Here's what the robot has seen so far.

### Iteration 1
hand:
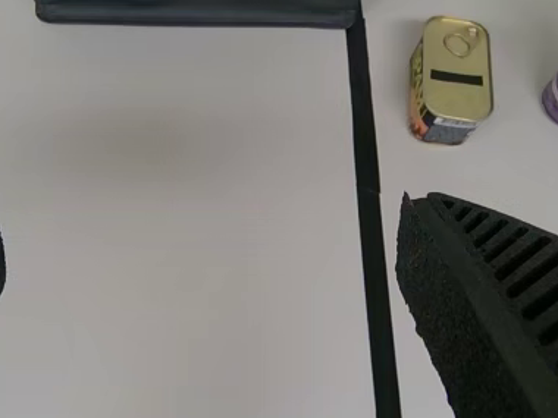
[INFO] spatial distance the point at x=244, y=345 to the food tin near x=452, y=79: 10.4 in.
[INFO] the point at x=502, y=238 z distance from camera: 3.8 in.
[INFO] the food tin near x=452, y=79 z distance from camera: 18.3 in.

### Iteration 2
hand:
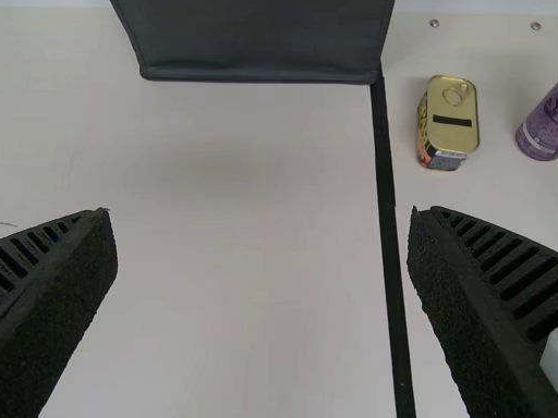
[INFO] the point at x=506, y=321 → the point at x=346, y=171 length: 16.4 in.

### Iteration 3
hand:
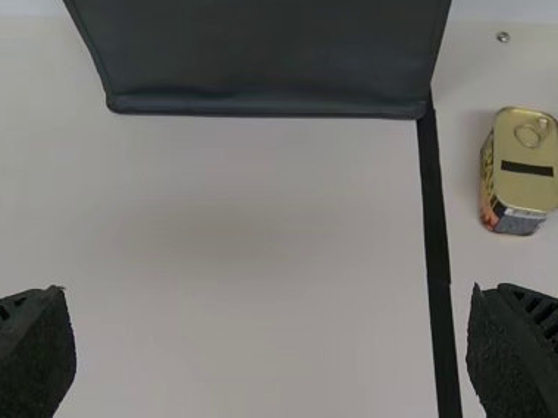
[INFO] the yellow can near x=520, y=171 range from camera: 17.9 in.
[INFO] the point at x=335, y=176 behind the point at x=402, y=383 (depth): 3.7 in.
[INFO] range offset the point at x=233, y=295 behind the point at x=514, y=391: 14.7 in.
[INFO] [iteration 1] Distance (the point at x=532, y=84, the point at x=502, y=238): 19.1 in.

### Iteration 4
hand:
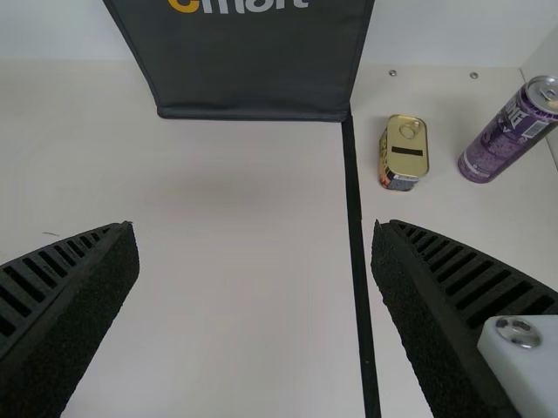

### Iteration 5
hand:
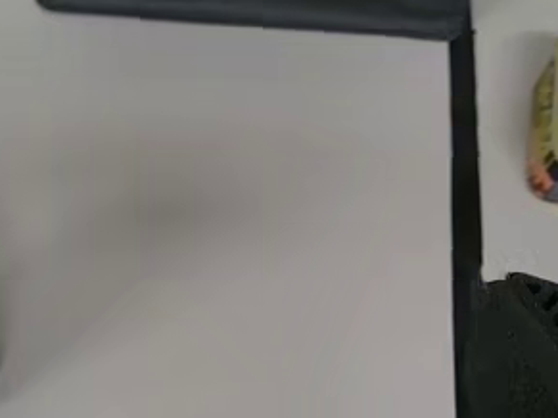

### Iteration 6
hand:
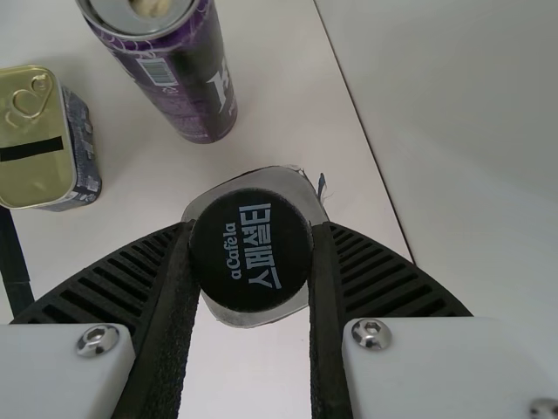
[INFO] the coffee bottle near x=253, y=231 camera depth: 4.0 in.
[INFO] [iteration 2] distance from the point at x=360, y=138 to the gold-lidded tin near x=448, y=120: 3.9 in.
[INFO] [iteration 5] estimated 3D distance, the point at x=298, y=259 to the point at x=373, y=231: 2.0 in.
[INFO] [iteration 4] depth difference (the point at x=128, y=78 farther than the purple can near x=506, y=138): 6.4 in.
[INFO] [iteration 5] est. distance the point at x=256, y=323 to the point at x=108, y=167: 5.4 in.
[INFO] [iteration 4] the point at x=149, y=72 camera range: 18.1 in.
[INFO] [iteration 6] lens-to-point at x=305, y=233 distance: 4.0 in.
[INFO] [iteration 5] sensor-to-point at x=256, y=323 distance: 17.2 in.
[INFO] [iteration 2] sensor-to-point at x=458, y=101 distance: 18.2 in.
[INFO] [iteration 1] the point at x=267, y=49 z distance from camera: 20.4 in.
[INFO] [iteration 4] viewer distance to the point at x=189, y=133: 20.6 in.
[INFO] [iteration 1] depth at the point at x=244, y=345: 16.7 in.
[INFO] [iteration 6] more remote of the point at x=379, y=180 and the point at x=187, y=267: The point at x=379, y=180.
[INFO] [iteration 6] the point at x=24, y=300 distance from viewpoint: 10.8 in.
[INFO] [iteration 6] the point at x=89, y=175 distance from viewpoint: 10.3 in.
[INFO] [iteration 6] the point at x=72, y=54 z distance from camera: 11.6 in.
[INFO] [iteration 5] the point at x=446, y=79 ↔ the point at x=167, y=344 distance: 10.1 in.
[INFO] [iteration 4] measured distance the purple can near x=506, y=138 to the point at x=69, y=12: 25.1 in.
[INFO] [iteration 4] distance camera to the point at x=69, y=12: 20.1 in.
